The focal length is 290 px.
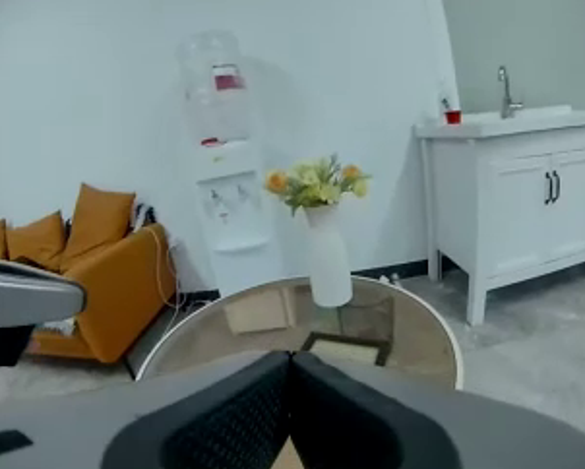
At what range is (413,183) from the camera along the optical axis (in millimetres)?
1389

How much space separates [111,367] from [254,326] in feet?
3.33

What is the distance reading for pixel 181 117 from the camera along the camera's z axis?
136.1 centimetres

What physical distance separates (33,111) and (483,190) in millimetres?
2384

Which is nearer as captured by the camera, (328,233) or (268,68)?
(328,233)

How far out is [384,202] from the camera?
143.1 cm

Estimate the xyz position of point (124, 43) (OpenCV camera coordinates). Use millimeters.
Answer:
(-891, -990, 1248)

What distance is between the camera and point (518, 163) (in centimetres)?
87.8

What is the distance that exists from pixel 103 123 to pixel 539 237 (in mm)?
2143

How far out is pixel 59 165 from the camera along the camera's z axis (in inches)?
58.00

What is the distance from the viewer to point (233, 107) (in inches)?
43.80

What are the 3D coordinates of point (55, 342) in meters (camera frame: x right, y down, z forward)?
(-0.974, 0.464, 1.007)

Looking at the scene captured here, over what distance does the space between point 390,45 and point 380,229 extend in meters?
0.91

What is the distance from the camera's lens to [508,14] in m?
1.16

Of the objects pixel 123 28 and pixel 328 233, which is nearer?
pixel 328 233

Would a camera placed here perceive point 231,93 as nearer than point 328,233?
No

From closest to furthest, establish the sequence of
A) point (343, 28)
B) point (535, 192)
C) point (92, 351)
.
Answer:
point (535, 192)
point (92, 351)
point (343, 28)

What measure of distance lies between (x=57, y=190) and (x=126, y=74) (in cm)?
84.6

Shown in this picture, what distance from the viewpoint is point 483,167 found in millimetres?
888

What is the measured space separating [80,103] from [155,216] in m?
0.79

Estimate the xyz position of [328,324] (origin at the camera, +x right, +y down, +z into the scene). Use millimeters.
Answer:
(74, 188, 604)

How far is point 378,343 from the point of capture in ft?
1.66

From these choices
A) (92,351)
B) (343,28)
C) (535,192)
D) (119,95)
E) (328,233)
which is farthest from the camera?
(119,95)
